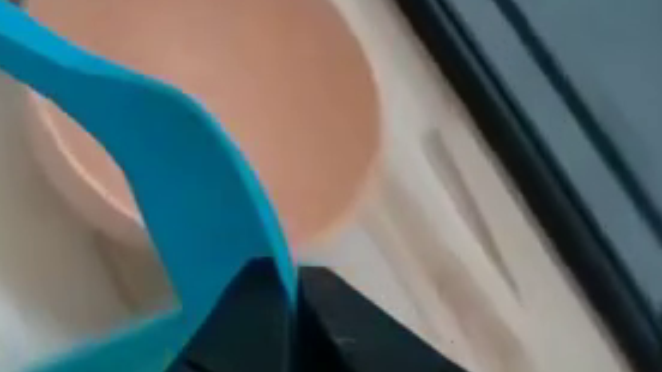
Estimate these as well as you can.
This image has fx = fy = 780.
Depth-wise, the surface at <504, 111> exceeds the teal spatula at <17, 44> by 0.35 metres.
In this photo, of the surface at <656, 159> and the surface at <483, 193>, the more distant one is the surface at <656, 159>.
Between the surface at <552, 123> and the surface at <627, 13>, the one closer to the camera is the surface at <552, 123>.
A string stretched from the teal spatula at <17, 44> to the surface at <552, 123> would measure 1.95 metres.
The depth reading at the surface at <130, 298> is 0.32 metres.
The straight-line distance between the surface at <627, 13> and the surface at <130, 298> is 2.32 metres.
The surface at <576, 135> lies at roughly 2.01 metres from the camera.
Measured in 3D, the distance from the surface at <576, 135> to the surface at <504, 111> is 1.62 metres.
